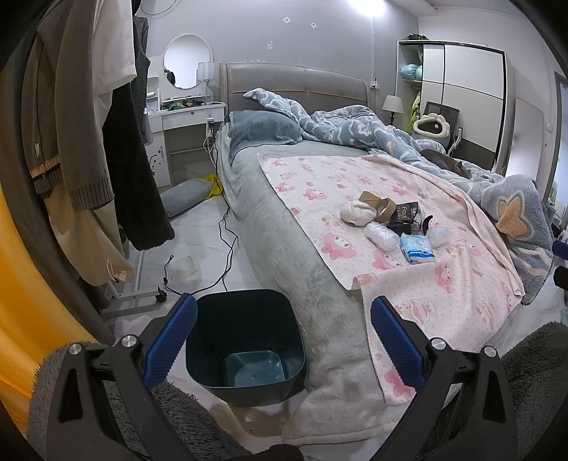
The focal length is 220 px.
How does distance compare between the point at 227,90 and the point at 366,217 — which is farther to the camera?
the point at 227,90

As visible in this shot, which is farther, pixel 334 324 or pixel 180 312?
pixel 334 324

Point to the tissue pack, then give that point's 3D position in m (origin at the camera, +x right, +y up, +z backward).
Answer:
[416, 247], at (0.223, -0.021, -0.314)

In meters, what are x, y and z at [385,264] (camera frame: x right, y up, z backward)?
(0.159, -0.046, -0.310)

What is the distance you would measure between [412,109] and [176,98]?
106.05 inches

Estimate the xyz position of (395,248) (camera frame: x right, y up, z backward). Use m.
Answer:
(0.191, -0.022, -0.335)

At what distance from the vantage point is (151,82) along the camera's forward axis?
1.22m

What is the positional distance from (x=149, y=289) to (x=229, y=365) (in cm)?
42.4

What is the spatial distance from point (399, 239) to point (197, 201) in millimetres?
1356

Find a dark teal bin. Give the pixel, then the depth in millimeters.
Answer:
(245,340), 570 millimeters

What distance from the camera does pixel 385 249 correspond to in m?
0.33

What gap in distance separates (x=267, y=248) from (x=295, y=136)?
811 millimetres

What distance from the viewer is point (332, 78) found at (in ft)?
5.57

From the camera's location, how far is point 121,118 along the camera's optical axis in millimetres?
389

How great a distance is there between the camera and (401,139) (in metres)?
0.95

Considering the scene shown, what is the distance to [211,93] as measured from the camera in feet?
4.92

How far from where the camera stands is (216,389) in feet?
0.94

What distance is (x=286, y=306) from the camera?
0.46 m

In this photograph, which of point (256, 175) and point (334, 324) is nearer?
point (334, 324)

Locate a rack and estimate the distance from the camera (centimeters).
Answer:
(137, 308), 69.9 centimeters
